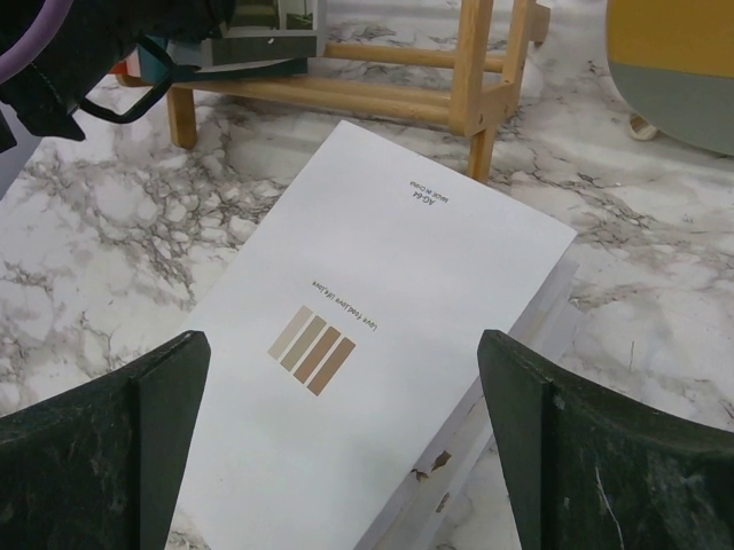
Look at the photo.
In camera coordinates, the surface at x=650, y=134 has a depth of 39.8 centimetres.
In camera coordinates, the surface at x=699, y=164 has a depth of 38.9 centimetres.
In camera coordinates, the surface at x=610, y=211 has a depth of 39.7 centimetres.
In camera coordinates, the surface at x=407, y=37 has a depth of 53.6 centimetres.
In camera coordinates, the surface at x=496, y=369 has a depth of 13.3 centimetres.
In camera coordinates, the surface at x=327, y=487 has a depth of 22.3 centimetres.
